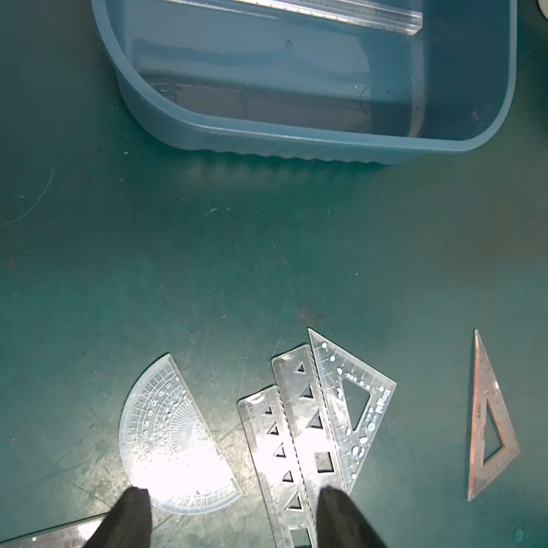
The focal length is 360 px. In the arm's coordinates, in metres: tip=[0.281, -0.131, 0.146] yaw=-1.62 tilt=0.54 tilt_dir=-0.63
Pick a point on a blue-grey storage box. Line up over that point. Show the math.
Blue-grey storage box: pixel (257, 80)
Where the gripper would land: (168, 390)
Gap right in the image ≈ 0.059 m
Gap up in the image ≈ 0.187 m
Image right, in the arm's axes = (cos(yaw), sin(yaw)) = (cos(-1.62), sin(-1.62)) = (-0.049, -0.999)
Image up, in the arm's axes = (-sin(yaw), cos(yaw)) = (0.999, -0.049)
Move = gap right · image right + gap up · image up = 0.059 · (-0.049, -0.999) + 0.187 · (0.999, -0.049) = (0.184, -0.068) m
Target = tip + move = (0.281, -0.131) + (0.184, -0.068) = (0.465, -0.199) m
Length of the move = √(0.184² + (-0.068)²) = 0.196 m
Lined up before moving (within 0.02 m)? 0.196 ≥ 0.02, so no
